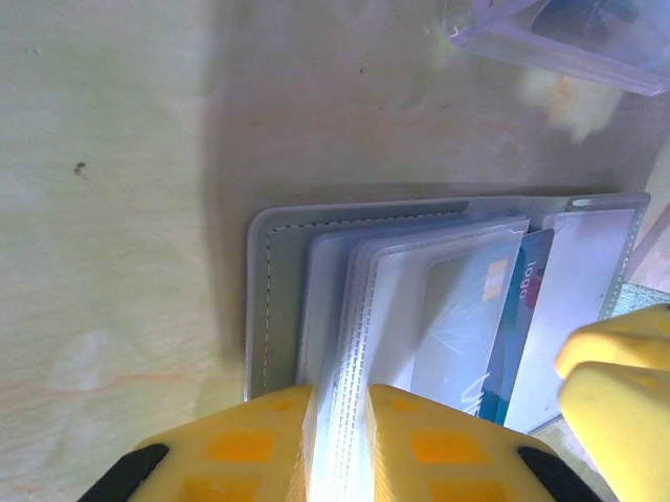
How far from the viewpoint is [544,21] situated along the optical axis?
0.085 m

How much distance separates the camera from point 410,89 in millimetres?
86

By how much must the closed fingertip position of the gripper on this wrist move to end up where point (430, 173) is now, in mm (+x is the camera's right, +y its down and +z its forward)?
(22, -48, 2)

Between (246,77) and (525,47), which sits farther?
(525,47)

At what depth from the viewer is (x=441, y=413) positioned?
0.075m

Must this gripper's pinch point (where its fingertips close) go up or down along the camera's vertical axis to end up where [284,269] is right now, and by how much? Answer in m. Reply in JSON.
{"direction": "up", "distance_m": 0.026}

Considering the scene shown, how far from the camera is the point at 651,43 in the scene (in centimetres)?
10.5

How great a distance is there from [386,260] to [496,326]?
55 mm

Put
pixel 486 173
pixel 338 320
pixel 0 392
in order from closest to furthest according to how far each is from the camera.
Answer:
pixel 0 392 → pixel 338 320 → pixel 486 173

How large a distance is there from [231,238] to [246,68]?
3.0 centimetres

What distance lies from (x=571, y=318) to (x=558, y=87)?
87 mm

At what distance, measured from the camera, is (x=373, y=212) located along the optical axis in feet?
0.298

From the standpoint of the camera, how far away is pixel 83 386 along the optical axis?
7.1cm

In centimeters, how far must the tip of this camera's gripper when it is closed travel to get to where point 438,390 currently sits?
3.2

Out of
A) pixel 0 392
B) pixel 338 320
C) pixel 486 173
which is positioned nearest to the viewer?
pixel 0 392

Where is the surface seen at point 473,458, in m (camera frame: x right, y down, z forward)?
(0.021, 0.031, 0.061)

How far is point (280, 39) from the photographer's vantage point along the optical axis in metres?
0.068

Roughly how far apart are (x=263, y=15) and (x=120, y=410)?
74 millimetres

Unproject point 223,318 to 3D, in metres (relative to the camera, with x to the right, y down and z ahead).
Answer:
(-0.022, 0.013, 0.081)

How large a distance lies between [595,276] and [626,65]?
0.245 ft

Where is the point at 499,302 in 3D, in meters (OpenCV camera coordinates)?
(0.046, 0.015, 0.115)

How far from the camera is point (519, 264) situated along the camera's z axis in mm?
115

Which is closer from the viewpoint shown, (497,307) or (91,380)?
(91,380)

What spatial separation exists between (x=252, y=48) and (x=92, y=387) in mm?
64

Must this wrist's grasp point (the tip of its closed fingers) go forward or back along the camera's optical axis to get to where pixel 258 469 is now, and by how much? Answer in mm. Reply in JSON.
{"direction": "back", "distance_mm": 37}

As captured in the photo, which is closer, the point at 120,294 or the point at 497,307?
the point at 120,294

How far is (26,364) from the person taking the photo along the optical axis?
0.065 m
